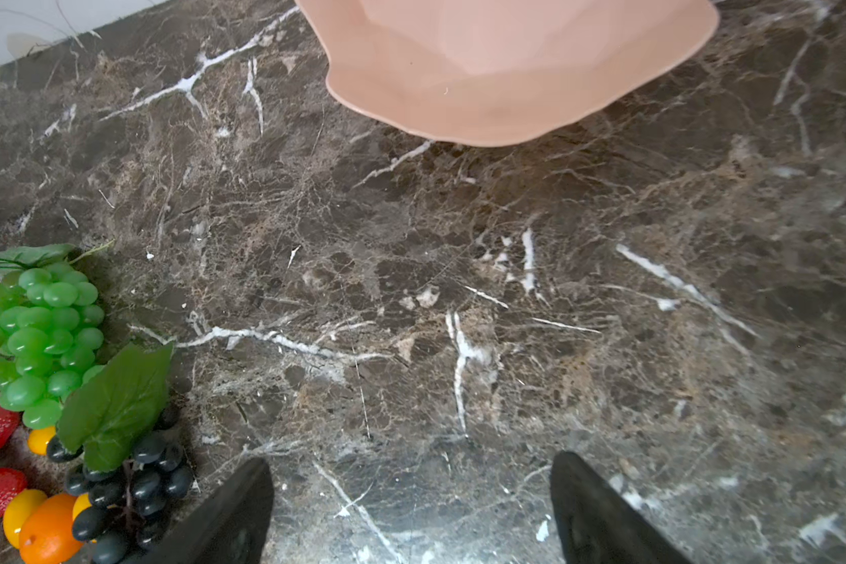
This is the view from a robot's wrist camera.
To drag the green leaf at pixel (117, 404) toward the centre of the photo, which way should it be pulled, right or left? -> Right
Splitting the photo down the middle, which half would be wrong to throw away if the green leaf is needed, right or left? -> Left
